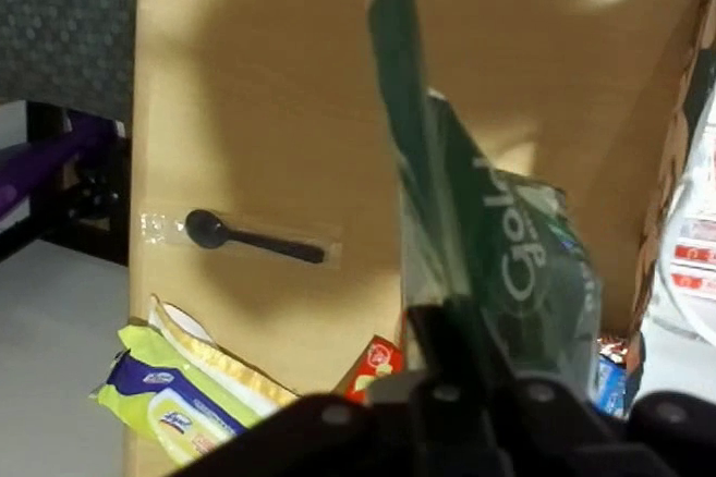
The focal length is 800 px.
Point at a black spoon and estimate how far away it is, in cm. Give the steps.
Pixel: (209, 232)
Edge pixels: (185, 222), (310, 263)
Size in pixels = √((310 - 185)² + (263 - 222)²) = 132 px
Physical size ≈ 12.5 cm
Distance from the camera = focal length · physical size / size in pixels = 800 · 12.5 / 132 = 75.8 cm
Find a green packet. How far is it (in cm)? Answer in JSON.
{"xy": [495, 251], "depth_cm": 16.7}
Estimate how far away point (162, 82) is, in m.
0.701
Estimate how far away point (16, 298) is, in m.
1.473
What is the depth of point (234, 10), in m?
0.651
